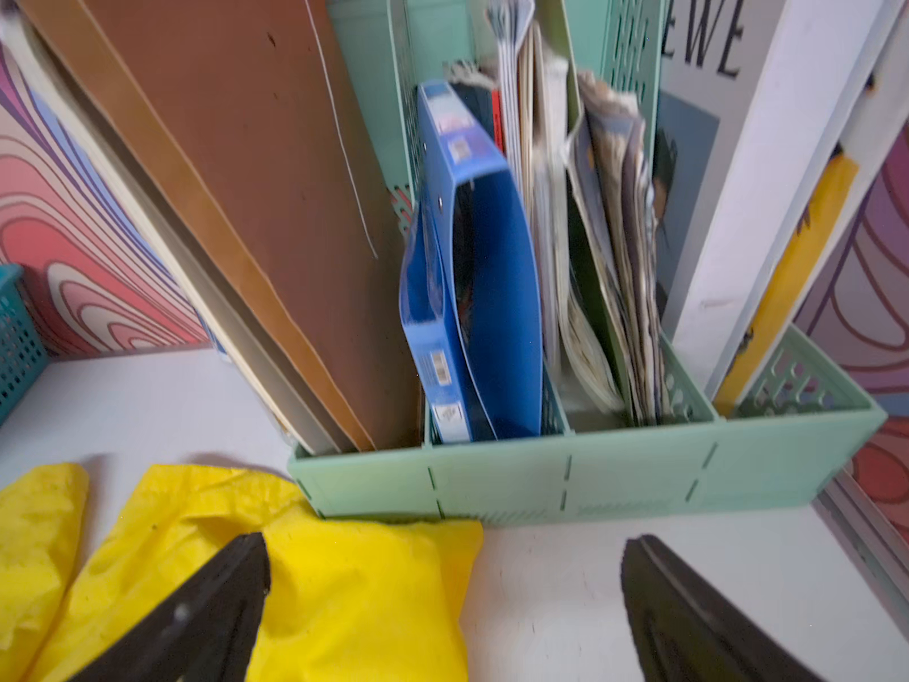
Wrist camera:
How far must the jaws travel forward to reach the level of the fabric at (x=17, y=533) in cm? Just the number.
13
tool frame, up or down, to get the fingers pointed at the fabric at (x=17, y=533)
down
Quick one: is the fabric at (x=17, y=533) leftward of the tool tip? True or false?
True.
